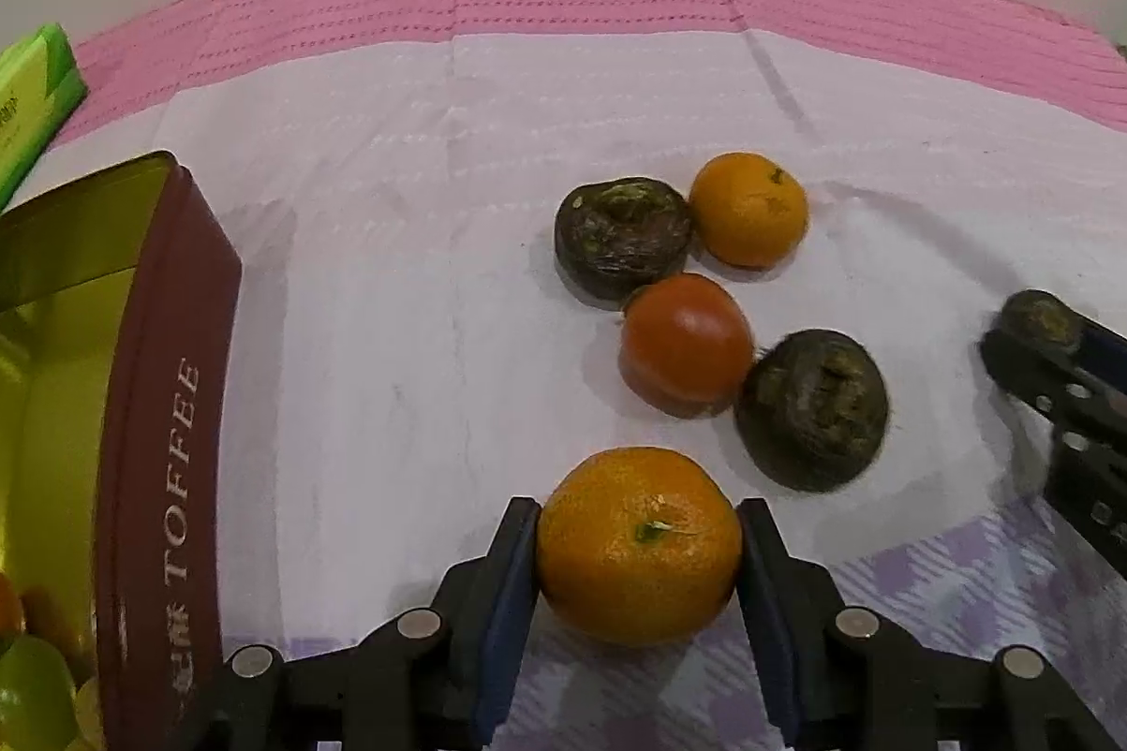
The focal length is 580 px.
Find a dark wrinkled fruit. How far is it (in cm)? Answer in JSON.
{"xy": [621, 239], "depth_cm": 15.7}
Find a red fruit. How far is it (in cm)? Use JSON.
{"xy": [684, 345], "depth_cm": 13.9}
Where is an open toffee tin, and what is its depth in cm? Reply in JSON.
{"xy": [174, 405], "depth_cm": 11.1}
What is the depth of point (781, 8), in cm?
27.5
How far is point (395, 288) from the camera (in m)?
0.163
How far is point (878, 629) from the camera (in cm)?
7.3
